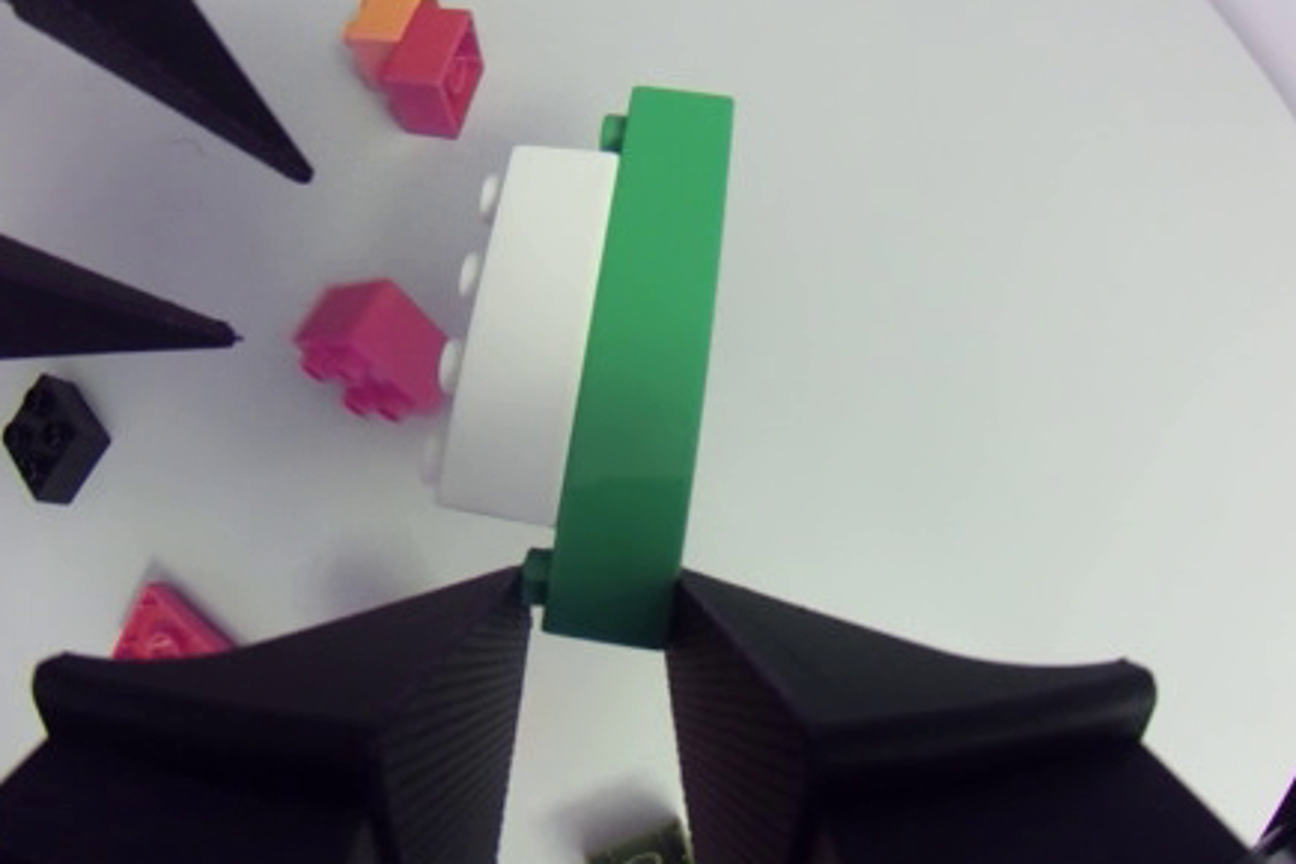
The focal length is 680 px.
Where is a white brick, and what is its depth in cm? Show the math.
Location: (528, 323)
Opposite edges: (469, 321), (586, 342)
Size in pixels = sqrt((586 - 469)**2 + (342 - 321)**2) = 119 px
Actual size ~ 2.2 cm
Distance from the camera = focal length * actual size / size in pixels = 680 * 2.2 / 119 = 12.6 cm
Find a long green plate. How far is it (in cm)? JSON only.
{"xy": [648, 350], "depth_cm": 11.9}
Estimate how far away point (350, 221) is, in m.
0.201
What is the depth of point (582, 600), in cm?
11.1
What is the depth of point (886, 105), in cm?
21.5
